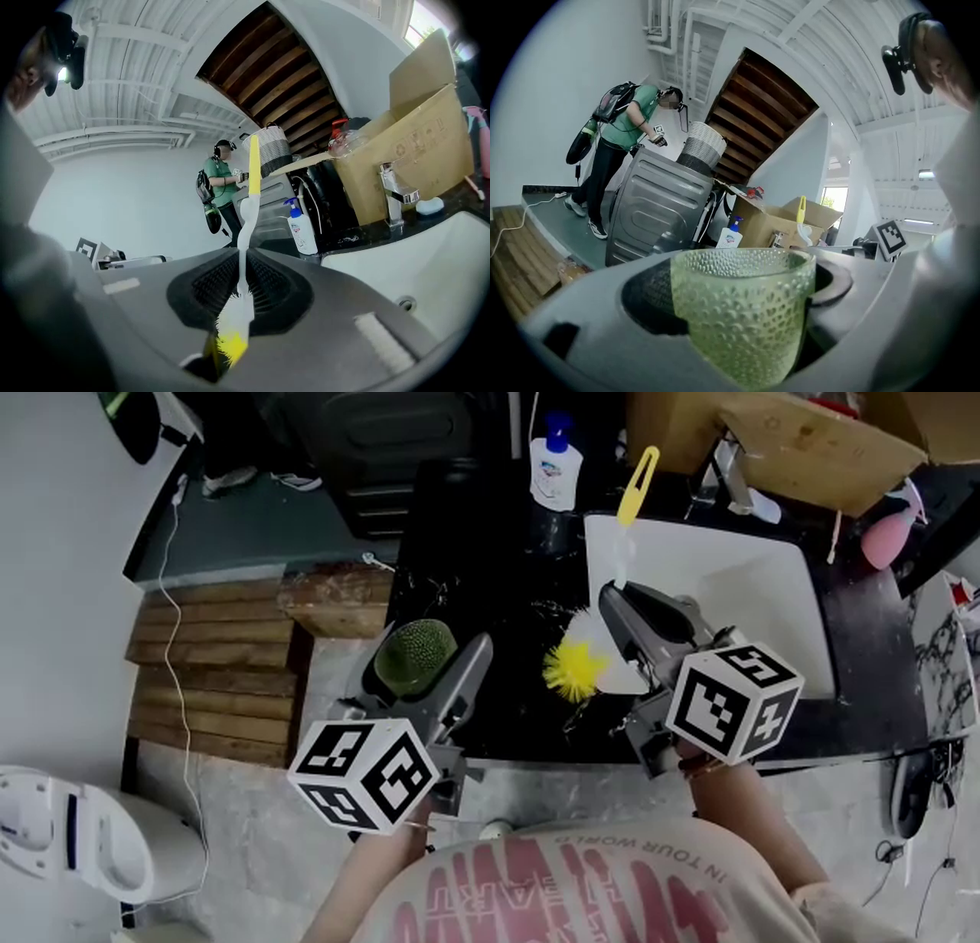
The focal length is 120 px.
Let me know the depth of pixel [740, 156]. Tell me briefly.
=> Measured from the camera, pixel [740, 156] is 2.24 m away.
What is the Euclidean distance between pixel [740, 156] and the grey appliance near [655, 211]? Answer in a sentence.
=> A straight line from pixel [740, 156] to the grey appliance near [655, 211] would be 1.93 m long.
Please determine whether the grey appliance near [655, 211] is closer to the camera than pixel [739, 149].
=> Yes
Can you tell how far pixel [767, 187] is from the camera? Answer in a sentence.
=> From the look of it, pixel [767, 187] is 1.98 m from the camera.
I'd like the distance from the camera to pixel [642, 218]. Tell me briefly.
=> The depth of pixel [642, 218] is 0.54 m.
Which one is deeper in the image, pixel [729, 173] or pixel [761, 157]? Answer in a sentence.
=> Between pixel [761, 157] and pixel [729, 173], the object deeper in the scene is pixel [729, 173].
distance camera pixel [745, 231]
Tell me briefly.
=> Pixel [745, 231] appears at a camera distance of 0.64 m.
